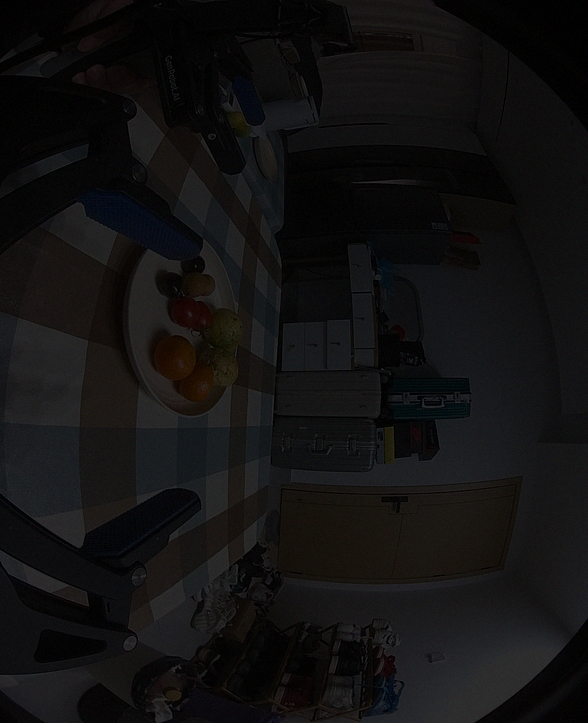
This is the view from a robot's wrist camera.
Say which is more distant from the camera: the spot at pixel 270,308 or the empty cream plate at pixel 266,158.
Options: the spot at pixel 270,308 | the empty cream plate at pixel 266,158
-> the empty cream plate at pixel 266,158
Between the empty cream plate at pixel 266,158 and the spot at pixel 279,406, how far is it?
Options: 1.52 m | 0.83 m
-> 1.52 m
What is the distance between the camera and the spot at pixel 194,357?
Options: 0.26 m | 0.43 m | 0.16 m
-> 0.26 m
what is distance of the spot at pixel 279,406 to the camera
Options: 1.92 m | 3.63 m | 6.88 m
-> 1.92 m
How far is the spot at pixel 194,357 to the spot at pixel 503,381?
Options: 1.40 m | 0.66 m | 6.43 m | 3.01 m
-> 3.01 m
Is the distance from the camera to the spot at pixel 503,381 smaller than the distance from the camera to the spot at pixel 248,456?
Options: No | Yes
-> No
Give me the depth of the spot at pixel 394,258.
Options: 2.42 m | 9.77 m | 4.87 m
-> 2.42 m
